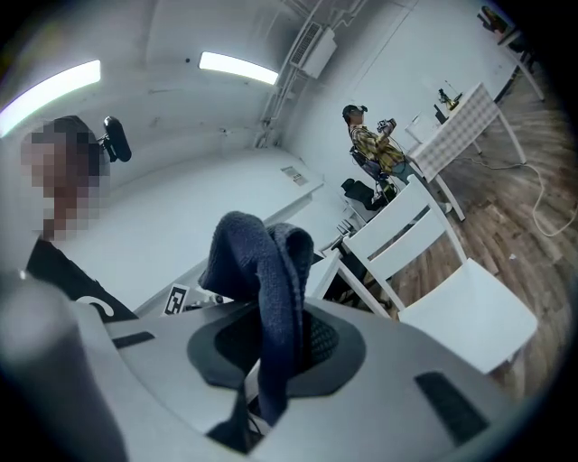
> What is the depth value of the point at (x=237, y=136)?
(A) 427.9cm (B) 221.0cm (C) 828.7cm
B
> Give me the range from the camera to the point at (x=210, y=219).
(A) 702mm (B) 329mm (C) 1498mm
C
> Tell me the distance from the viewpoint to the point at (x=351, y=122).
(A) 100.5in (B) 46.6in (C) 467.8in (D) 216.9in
B
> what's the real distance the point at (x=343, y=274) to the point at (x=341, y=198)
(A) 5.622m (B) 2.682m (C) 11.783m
B
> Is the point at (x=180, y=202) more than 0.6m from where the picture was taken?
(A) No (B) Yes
B
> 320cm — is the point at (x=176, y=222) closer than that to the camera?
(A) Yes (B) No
A
